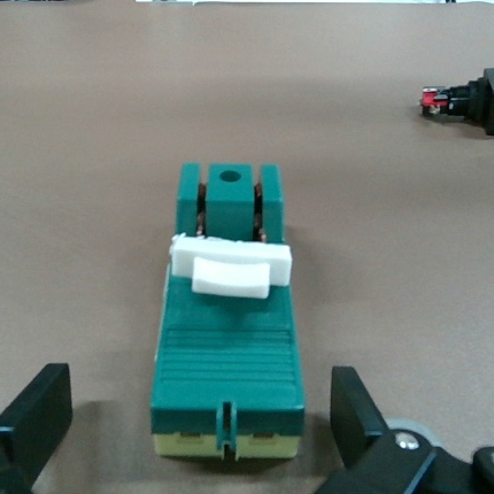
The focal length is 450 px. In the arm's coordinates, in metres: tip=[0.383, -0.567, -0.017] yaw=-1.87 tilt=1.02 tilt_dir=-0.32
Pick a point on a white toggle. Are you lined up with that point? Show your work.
White toggle: pixel (232, 267)
Going straight down, the gripper lands at: (200, 391)
Gap right in the picture ≈ 0.011 m
Gap up in the picture ≈ 0.009 m
Picture right, in the arm's axes = (cos(yaw), sin(yaw)) = (cos(-1.87), sin(-1.87)) = (-0.295, -0.956)
Picture up, in the arm's axes = (-sin(yaw), cos(yaw)) = (0.956, -0.295)
Move = gap right · picture right + gap up · picture up = 0.011 · (-0.295, -0.956) + 0.009 · (0.956, -0.295) = (0.005, -0.013) m
Goal = tip + move = (0.383, -0.567) + (0.005, -0.013) = (0.388, -0.580) m
Distance to move = √(0.005² + (-0.013)²) = 0.014 m
Lined up (within 0.02 m)? 0.014 < 0.02, so yes
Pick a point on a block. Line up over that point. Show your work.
Block: pixel (228, 339)
Going straight down, the gripper lands at: (200, 391)
Gap right in the picture ≈ 0.010 m
Gap up in the picture ≈ -0.005 m (as if seen from straight overhead; perspective puts the point's pixel above the landing spot)
Picture right, in the arm's axes = (cos(yaw), sin(yaw)) = (cos(-1.87), sin(-1.87)) = (-0.295, -0.956)
Picture up, in the arm's axes = (-sin(yaw), cos(yaw)) = (0.956, -0.295)
Move = gap right · picture right + gap up · picture up = 0.010 · (-0.295, -0.956) + (-0.005) · (0.956, -0.295) = (-0.008, -0.008) m
Goal = tip + move = (0.383, -0.567) + (-0.008, -0.008) = (0.375, -0.575) m
Distance to move = √((-0.008)² + (-0.008)²) = 0.011 m
Lined up before moving (within 0.02 m)? 0.011 < 0.02, so yes
